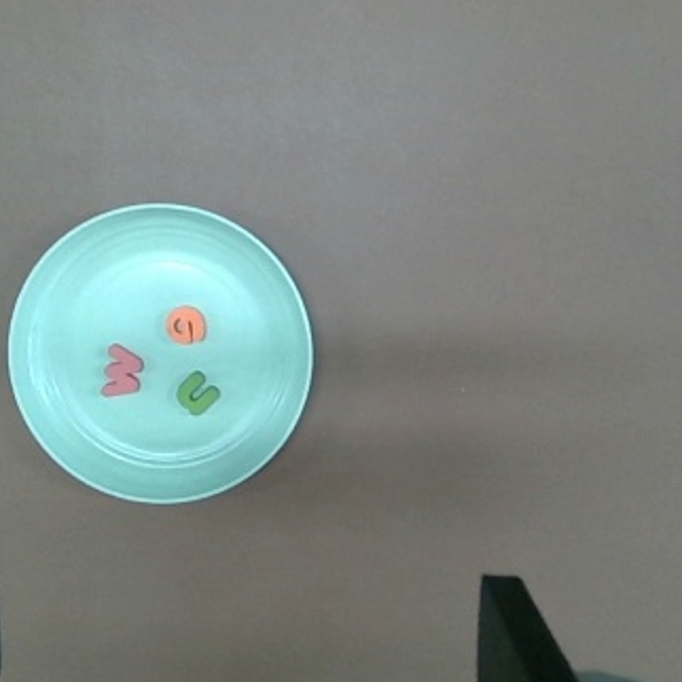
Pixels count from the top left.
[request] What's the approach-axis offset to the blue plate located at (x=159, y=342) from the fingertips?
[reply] That'd be 39.3 cm.
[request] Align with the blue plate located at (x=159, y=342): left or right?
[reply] Looks like left.
